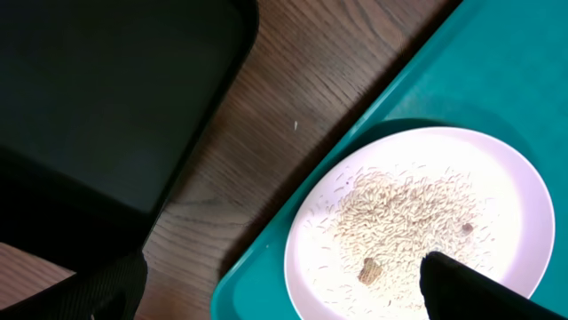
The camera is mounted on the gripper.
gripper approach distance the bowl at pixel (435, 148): 0.10 m.
